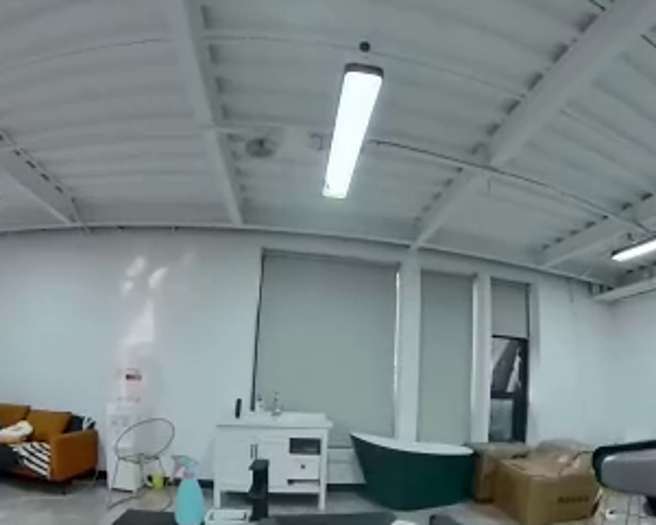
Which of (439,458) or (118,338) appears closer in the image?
(439,458)

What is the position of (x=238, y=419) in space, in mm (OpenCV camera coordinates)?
(-794, 1303, 2543)

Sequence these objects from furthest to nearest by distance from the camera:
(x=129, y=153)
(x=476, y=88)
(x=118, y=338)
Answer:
(x=118, y=338) > (x=129, y=153) > (x=476, y=88)

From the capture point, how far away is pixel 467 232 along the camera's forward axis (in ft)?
11.69

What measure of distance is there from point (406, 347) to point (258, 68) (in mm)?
2749

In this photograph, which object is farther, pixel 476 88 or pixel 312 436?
pixel 312 436

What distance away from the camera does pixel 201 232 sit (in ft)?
11.61

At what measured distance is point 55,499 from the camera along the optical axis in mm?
1815

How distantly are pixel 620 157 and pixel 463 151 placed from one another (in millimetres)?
1205

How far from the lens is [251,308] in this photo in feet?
10.93

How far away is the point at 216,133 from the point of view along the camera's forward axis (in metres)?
2.15

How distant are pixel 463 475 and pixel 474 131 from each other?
2.84 meters

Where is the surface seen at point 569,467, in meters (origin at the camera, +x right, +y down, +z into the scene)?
(1.996, 1.540, 1.902)

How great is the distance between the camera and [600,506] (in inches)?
69.25

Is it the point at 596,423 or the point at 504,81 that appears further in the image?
the point at 596,423

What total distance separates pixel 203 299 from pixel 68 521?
2313 mm

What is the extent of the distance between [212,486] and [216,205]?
2830 mm

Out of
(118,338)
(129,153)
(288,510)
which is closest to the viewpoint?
(288,510)

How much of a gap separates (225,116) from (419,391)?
305.9cm

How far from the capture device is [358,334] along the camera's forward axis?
3437 mm

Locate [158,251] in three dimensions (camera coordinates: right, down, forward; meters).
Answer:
(-1.797, -0.182, 3.407)

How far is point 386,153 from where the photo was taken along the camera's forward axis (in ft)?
8.38

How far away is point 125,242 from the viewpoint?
11.157 ft
